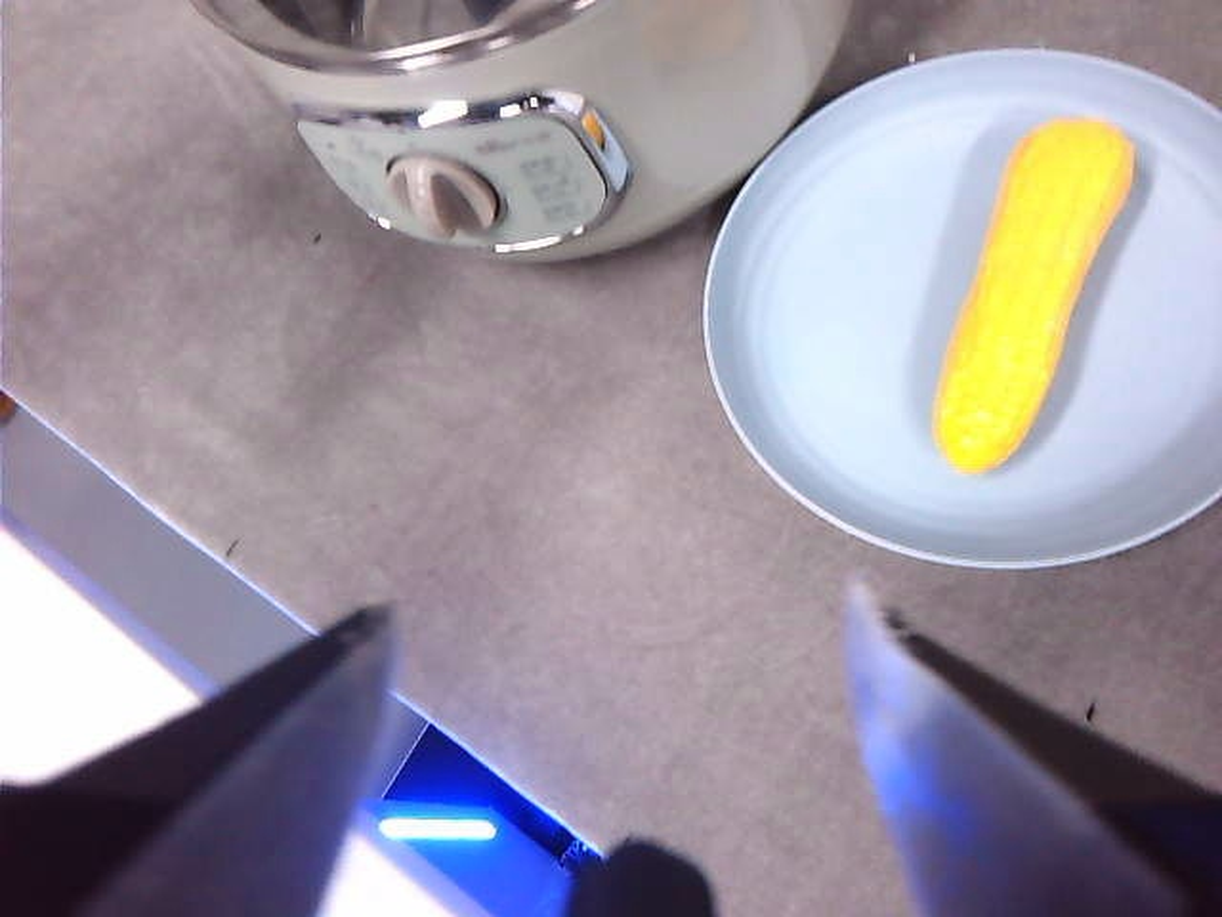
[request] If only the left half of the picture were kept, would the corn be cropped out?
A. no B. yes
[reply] B
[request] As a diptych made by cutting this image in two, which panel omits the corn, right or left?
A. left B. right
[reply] A
